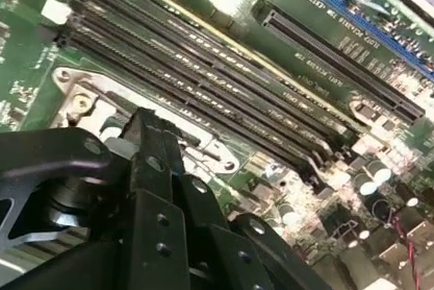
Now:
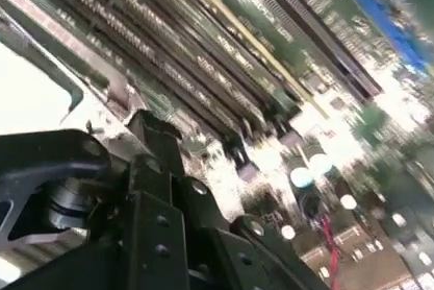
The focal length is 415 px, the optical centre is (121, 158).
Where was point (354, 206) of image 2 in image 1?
[416, 203]
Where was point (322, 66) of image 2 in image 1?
[370, 100]
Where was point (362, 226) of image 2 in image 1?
[428, 220]
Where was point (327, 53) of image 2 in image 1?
[371, 90]
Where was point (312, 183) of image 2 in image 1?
[377, 190]
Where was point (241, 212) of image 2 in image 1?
[320, 224]
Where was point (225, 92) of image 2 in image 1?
[293, 132]
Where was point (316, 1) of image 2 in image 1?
[358, 54]
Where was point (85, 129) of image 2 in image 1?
hidden
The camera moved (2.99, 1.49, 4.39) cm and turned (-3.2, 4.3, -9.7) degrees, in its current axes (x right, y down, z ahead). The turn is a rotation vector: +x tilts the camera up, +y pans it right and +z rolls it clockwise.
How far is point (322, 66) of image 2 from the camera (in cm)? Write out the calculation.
Match in image 1: (370, 100)
Lens distortion: small
Corrected for the turn = (370, 100) rotated by (3.2, -4.3, 9.7) degrees = (339, 118)
Parallax in y = 118 - 66 = 52 px
Pixels from centre = 118 - 158 = -40 px
Depth = (focal length * move down - pixels from centre * move ahead) / parallax = (415 * 1.49 - (-40) * 4.39) / 52 = (618.35 - (-175.6)) / 52 = 793.95 / 52 = 15.3 cm
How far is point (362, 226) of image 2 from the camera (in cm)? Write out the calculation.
Match in image 1: (428, 220)
Lens distortion: too large to triangulate
Depth: about 18.0 cm
